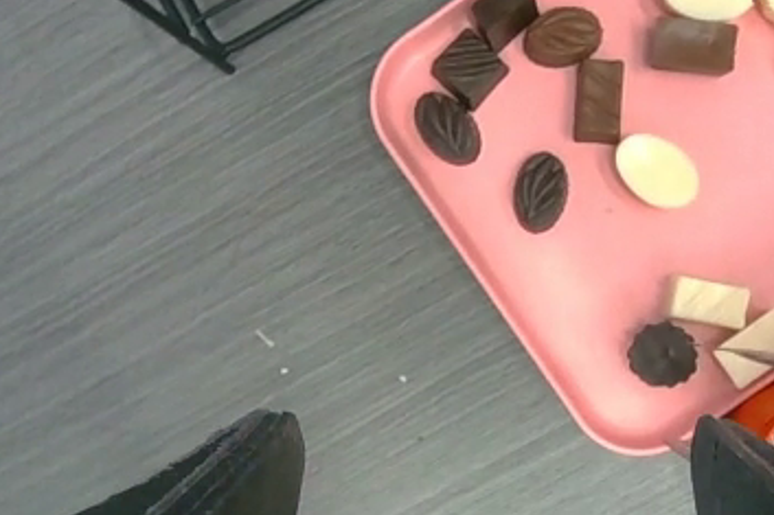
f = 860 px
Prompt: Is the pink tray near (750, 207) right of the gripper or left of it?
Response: right

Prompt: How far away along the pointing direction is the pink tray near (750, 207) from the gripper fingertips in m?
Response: 0.207 m

